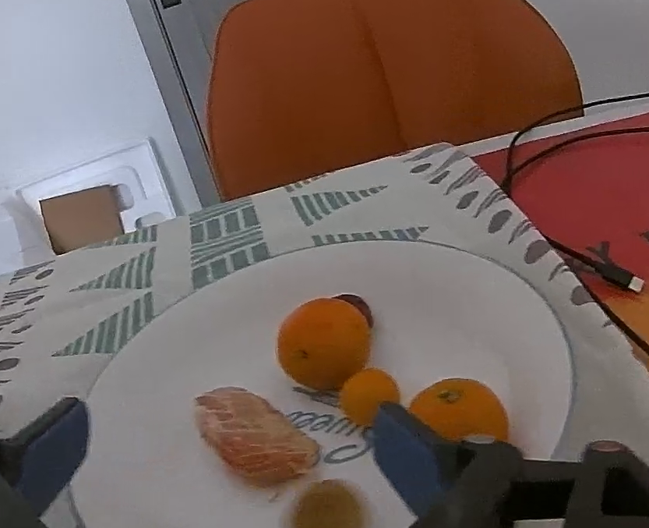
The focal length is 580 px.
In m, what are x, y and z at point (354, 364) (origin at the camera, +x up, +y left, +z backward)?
(-0.043, -0.014, -0.250)

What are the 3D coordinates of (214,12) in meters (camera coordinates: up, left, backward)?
(0.700, 0.286, -1.495)

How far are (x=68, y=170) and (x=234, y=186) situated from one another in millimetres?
1187

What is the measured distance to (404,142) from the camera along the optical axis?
0.745 meters

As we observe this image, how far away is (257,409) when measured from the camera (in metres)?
0.245

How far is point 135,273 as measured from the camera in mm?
421

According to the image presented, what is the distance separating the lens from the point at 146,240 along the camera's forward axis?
0.474m

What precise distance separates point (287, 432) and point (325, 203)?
0.806 feet

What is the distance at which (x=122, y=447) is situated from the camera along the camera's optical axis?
8.99 inches

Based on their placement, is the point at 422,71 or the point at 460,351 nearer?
the point at 460,351

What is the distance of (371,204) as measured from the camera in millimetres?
426

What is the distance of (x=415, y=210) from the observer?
404mm

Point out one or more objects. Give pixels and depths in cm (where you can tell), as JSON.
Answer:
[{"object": "small dark red fruit", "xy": [360, 306]}, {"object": "cable", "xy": [618, 273]}, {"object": "medium orange", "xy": [459, 407], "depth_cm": 19.3}, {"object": "small greenish-brown fruit", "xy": [326, 517], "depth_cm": 20.3}, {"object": "big orange", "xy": [322, 342], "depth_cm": 24.7}, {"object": "white plate", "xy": [523, 292], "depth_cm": 23.9}]

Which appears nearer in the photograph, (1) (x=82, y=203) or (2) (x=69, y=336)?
(2) (x=69, y=336)

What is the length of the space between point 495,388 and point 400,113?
0.571 m

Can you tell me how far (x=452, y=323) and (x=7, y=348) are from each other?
0.996 ft

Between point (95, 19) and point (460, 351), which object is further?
point (95, 19)

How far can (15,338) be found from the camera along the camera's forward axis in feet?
1.236
